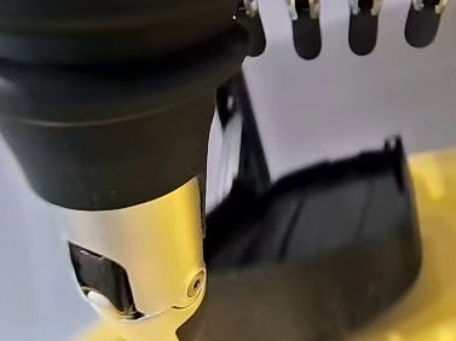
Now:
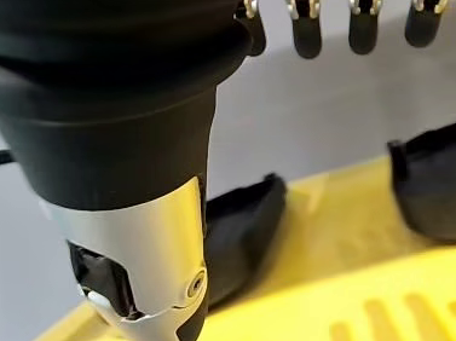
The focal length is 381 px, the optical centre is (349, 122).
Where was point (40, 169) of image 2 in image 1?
on the gripper
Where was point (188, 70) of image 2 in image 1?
on the gripper
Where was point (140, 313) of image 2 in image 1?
on the gripper
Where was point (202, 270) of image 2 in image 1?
on the gripper
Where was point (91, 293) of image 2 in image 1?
on the gripper
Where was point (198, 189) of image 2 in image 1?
on the gripper
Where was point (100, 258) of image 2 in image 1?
on the gripper
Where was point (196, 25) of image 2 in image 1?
on the gripper
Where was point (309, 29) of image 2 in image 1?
on the gripper
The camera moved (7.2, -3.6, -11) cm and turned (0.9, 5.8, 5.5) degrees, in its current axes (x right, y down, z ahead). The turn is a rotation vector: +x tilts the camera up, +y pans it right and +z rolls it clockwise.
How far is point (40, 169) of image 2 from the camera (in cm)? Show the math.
Match in image 1: it moves with the camera, so can't triangulate
Depth ≈ 6.2 cm
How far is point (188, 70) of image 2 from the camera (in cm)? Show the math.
Match in image 1: it moves with the camera, so can't triangulate
Depth ≈ 5.7 cm
